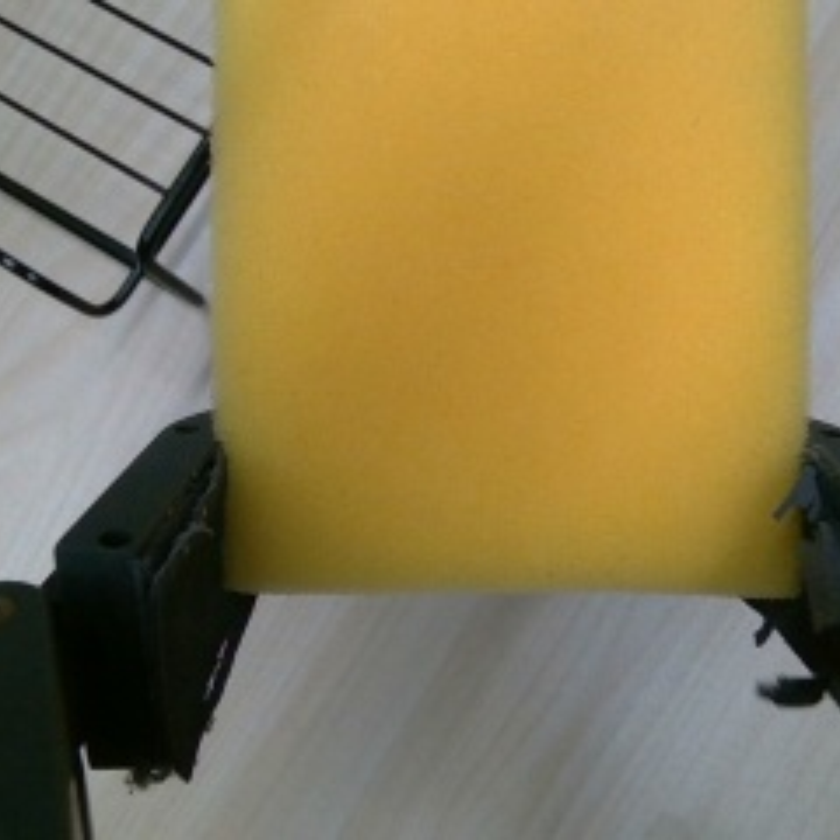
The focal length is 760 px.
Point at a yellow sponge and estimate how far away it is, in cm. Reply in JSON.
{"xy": [509, 194], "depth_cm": 7.6}
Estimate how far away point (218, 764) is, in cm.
19.8
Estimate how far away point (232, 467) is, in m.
0.081
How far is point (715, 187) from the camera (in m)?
0.076
